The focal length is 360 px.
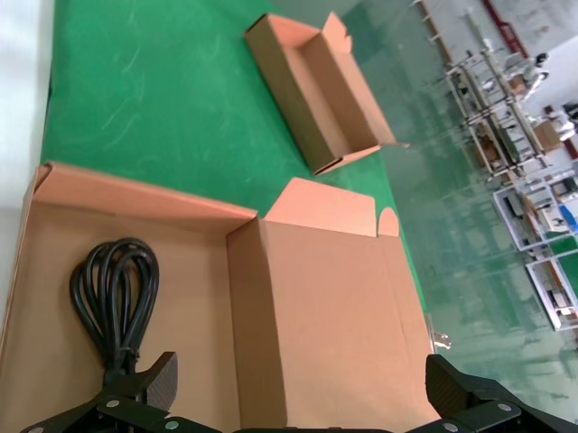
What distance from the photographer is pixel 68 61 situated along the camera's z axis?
0.317m

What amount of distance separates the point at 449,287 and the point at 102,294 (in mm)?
2960

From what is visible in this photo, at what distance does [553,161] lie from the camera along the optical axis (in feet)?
16.297

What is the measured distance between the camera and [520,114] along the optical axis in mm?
5121

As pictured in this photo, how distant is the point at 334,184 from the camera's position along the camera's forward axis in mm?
585

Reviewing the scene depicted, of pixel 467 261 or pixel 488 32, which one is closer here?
pixel 467 261

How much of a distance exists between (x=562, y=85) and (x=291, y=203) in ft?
21.785

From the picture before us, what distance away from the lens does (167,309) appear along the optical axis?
0.295 m

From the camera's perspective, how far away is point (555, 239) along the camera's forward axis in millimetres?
4561

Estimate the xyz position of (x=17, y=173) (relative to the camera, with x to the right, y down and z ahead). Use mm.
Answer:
(-201, -33, 257)

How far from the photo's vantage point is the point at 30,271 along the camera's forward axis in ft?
0.773

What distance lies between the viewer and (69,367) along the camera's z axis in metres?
0.231

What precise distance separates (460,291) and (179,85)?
307.3cm

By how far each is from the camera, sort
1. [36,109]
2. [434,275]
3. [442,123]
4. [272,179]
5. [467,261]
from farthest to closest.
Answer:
1. [442,123]
2. [467,261]
3. [434,275]
4. [272,179]
5. [36,109]

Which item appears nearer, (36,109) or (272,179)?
(36,109)

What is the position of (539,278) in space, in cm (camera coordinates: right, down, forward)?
(339.5, 82.5, 477.3)

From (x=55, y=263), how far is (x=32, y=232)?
0.027 m

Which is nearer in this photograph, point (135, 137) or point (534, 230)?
point (135, 137)

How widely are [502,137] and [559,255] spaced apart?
1916 millimetres

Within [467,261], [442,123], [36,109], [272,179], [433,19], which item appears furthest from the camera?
[433,19]

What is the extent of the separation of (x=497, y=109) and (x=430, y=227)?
3.600 metres

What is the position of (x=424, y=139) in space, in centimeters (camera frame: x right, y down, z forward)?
(149.4, -88.2, 395.4)

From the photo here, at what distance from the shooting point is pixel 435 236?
303.6 cm
